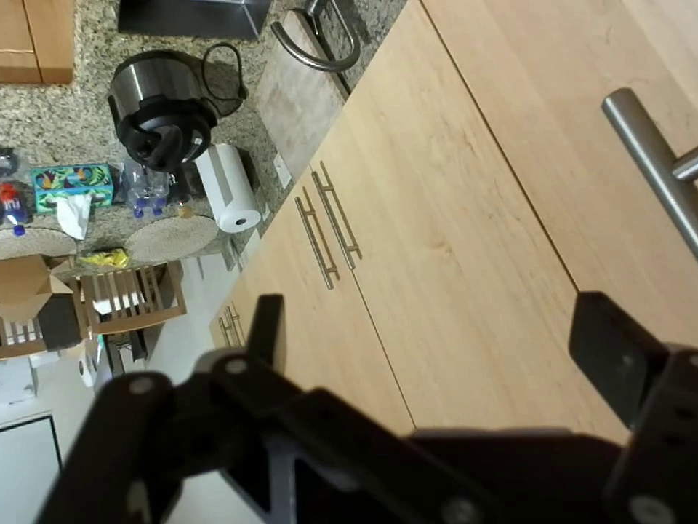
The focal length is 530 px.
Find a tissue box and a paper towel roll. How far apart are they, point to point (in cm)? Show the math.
Tissue box: pixel (59, 180), depth ~ 165.7 cm
Paper towel roll: pixel (225, 180), depth ~ 177.8 cm
Difference in the image plane ~ 48.8 cm
Depth difference = 177.8 - 165.7 = 12.1 cm
Distance = sqrt(difference in the image plane**2 + depth difference**2) = sqrt(48.8**2 + 12.1**2) = 50.3 cm
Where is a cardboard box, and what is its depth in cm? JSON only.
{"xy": [18, 282], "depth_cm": 183.6}
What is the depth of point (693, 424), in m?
0.090
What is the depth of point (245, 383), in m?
0.109
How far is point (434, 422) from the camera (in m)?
0.811
